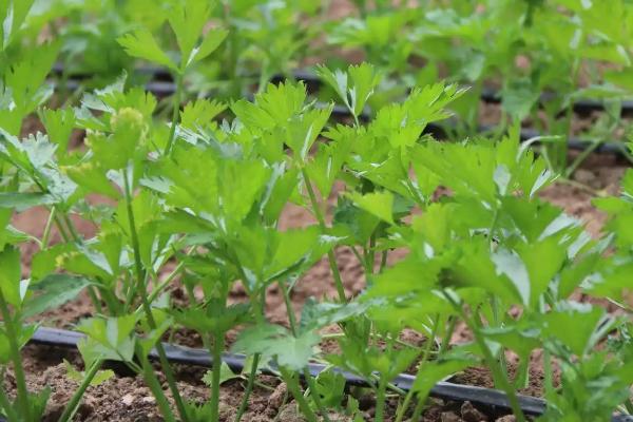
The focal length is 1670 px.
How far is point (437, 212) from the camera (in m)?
1.573
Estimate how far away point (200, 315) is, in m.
1.634
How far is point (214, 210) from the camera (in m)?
1.602
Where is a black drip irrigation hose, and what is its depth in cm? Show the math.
Position in the image: (365, 114)
Opposite edges: (70, 80), (622, 148)
Span in the image = sqrt((622 - 70)^2 + (148 - 80)^2) = 556 px
Physical span: about 90.0 cm
Depth = focal length * physical span / span in the image = 1670 * 90.0 / 556 = 270.3 cm
